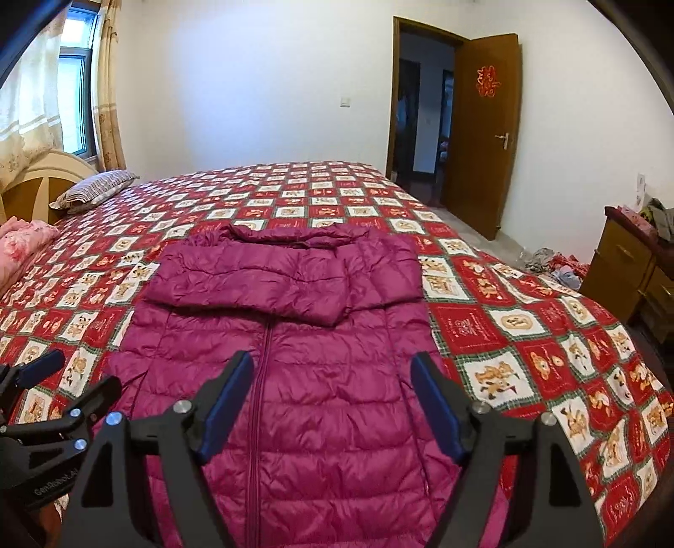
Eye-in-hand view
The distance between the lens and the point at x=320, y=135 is 2088 millimetres.
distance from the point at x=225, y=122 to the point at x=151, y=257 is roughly 2048 millimetres
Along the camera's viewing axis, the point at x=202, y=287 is 338 millimetres out.
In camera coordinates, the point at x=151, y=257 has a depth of 482 millimetres.
